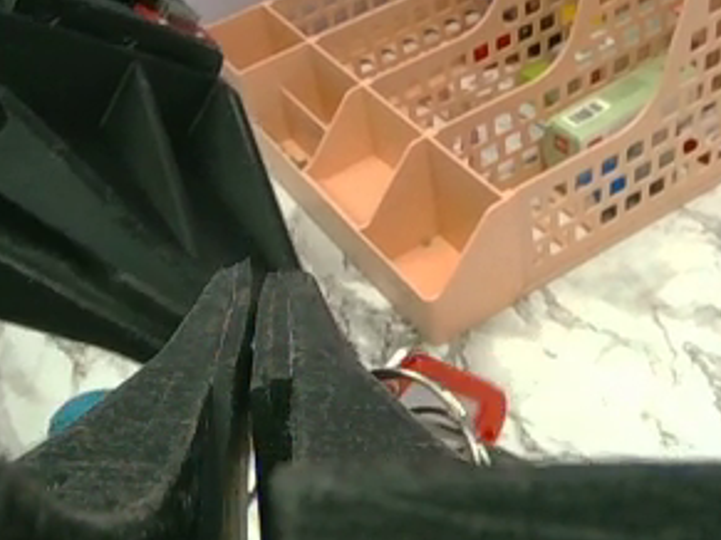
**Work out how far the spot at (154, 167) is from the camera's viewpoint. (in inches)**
about 7.1 in

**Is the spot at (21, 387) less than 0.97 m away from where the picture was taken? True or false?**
true

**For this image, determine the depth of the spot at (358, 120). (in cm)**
about 69.5 cm

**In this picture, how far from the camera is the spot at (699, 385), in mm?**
about 573 mm

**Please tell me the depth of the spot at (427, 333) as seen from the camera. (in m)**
about 0.620 m

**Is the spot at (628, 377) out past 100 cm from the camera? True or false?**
false

